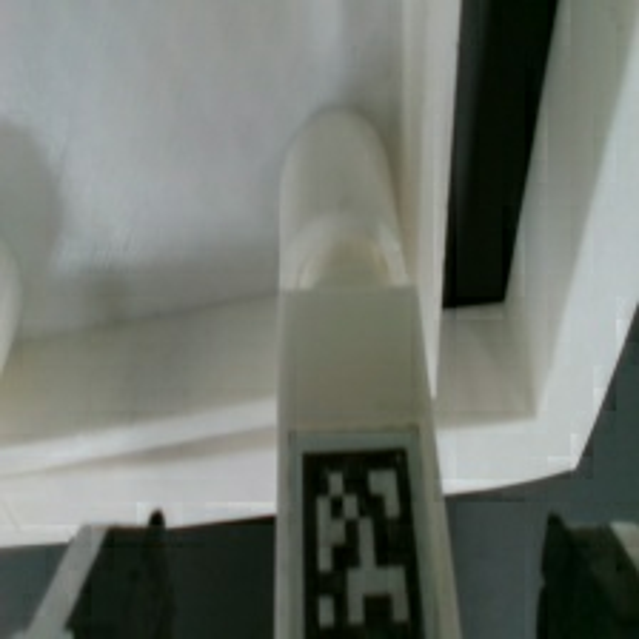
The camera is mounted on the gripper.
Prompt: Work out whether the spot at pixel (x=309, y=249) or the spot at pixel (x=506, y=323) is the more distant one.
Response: The spot at pixel (x=506, y=323)

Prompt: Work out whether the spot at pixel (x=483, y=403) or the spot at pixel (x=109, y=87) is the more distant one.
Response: The spot at pixel (x=483, y=403)

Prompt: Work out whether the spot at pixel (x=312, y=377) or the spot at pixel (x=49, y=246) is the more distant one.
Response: The spot at pixel (x=49, y=246)

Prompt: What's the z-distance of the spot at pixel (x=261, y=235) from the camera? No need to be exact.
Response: 14 cm

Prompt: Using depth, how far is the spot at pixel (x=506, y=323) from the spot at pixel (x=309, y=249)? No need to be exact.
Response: 8 cm

